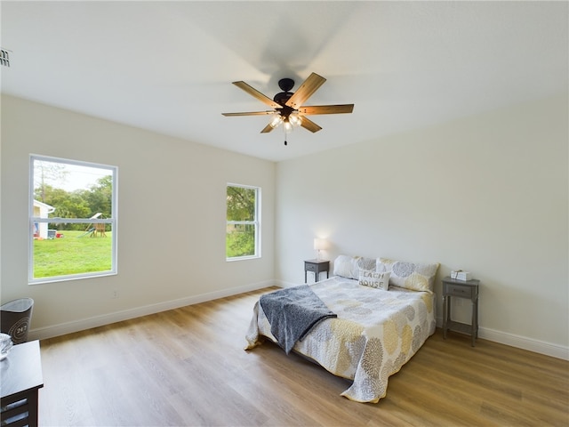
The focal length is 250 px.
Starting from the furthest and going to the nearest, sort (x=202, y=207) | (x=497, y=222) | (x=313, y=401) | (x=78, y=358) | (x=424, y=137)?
(x=202, y=207) → (x=424, y=137) → (x=497, y=222) → (x=78, y=358) → (x=313, y=401)

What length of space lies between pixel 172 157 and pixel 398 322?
391 centimetres

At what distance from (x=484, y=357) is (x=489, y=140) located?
8.20 feet

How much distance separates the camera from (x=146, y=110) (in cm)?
319

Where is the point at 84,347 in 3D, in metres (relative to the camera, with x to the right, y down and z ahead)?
(-2.22, 1.48, 2.82)

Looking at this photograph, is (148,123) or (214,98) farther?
(148,123)

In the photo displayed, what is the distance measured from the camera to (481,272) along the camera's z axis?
3189mm

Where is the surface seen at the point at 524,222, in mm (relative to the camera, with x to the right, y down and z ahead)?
(2754, 107, 2918)

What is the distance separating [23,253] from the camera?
292 centimetres

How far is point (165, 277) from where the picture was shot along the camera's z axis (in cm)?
406

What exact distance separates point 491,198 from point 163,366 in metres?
4.14

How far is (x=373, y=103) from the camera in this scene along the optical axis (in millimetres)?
2955

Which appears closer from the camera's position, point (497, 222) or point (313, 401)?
point (313, 401)

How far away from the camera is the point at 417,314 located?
2.82m

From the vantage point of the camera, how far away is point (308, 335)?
97.2 inches

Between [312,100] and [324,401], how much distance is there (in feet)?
9.49

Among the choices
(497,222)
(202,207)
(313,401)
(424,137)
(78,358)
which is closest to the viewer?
(313,401)

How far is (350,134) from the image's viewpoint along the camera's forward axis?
401 cm

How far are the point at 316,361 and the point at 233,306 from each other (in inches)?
83.6

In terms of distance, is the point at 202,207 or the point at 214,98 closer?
the point at 214,98

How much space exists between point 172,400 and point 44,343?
2.02 m

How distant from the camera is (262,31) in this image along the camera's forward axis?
1.84m

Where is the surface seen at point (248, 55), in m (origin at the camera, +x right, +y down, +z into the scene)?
(-0.30, -1.30, 2.10)
